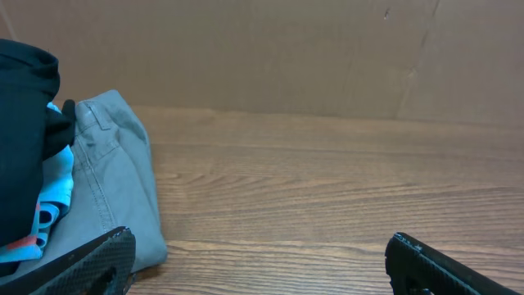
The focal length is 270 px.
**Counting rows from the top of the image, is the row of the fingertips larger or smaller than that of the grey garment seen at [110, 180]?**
Larger

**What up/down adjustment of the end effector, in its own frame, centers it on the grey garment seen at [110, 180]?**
Down 3.0 in

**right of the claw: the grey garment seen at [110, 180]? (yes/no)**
No

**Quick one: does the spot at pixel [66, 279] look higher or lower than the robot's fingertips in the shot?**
Lower

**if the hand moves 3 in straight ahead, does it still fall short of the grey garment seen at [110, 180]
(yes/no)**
Yes

